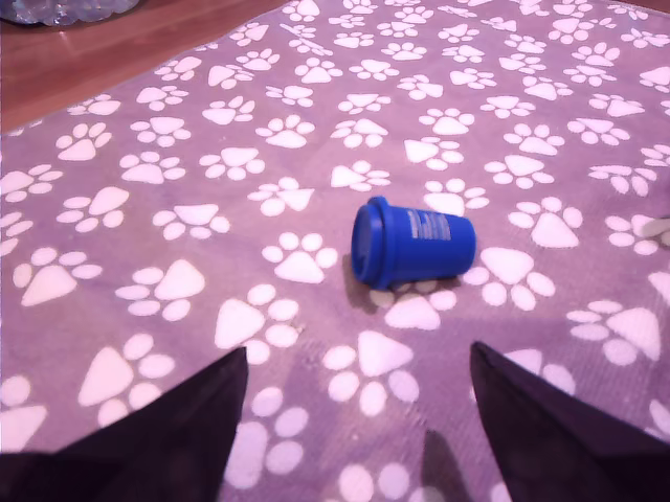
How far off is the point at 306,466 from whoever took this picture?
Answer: Approx. 14.2 cm.
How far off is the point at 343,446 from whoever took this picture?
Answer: Approx. 14.6 cm.
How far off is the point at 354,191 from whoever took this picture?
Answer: Approx. 23.5 cm.
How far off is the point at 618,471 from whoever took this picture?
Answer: Approx. 7.1 cm.
